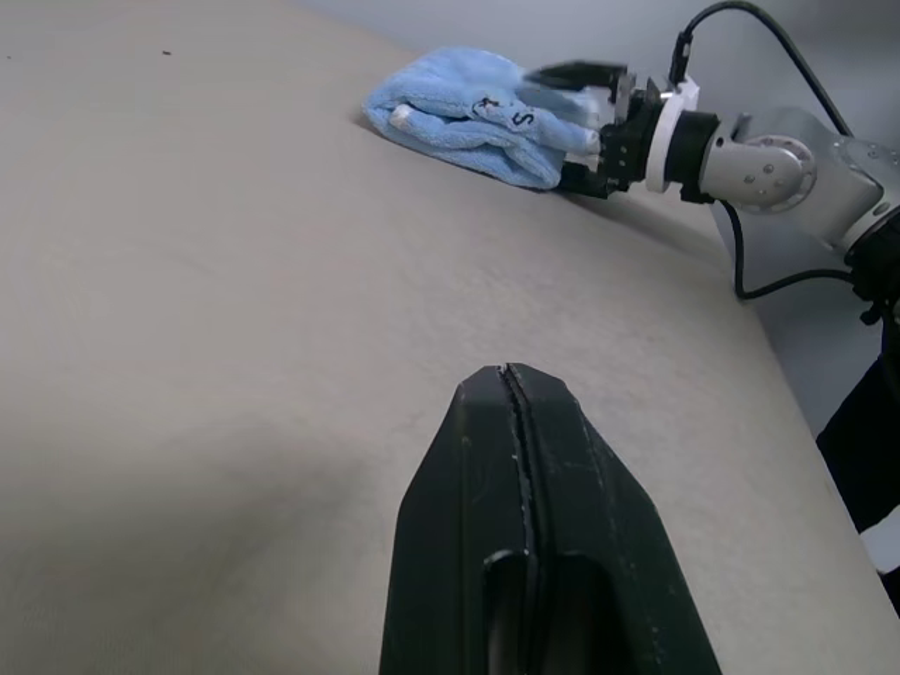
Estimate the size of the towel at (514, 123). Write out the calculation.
Physical size ≈ 15.8 cm
Edges: (389, 78), (597, 153)
Size in pixels = sqrt((597 - 389)^2 + (153 - 78)^2) = 221 px
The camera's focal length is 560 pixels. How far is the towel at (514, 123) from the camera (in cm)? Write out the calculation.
Depth = focal length * physical size / size in pixels = 560 * 15.8 / 221 = 40.0 cm
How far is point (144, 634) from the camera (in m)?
0.117
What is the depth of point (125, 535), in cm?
13.2
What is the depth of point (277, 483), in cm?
15.5
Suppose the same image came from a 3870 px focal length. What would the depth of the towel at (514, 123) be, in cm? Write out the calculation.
Depth = focal length * physical size / size in pixels = 3870 * 15.8 / 221 = 276.7 cm
